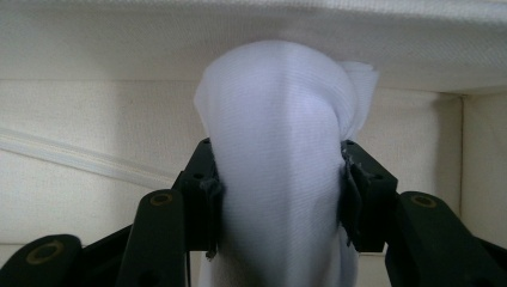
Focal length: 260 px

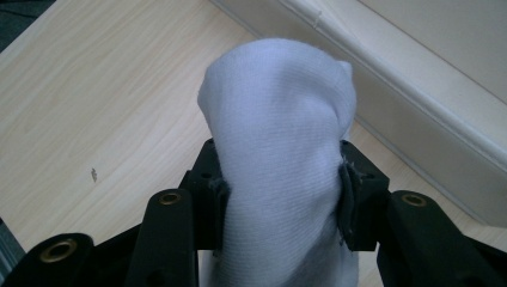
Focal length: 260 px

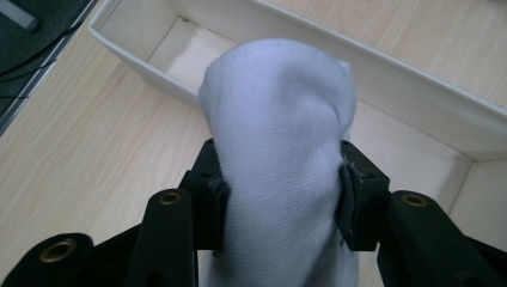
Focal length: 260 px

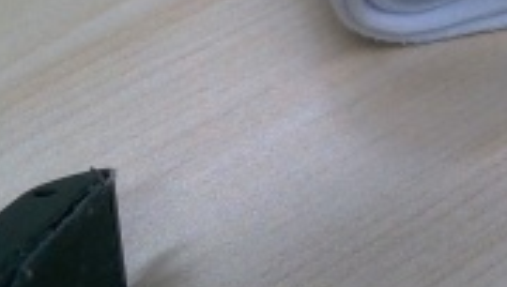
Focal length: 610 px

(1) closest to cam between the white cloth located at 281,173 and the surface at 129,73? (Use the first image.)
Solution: The white cloth located at 281,173.
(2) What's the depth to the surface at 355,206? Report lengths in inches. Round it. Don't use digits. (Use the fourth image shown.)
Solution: Four inches.
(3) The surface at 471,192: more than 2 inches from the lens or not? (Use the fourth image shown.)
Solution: Yes.
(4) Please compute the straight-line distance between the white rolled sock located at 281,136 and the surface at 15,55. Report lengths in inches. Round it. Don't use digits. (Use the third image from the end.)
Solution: Sixteen inches.
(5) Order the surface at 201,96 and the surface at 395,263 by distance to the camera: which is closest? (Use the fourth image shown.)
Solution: The surface at 395,263.
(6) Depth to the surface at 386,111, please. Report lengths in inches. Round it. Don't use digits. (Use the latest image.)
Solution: Four inches.
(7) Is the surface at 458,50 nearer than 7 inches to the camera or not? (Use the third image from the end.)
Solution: No.
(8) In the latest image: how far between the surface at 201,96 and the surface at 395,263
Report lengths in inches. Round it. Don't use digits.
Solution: Two inches.
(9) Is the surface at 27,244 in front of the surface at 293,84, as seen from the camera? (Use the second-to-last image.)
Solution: No.
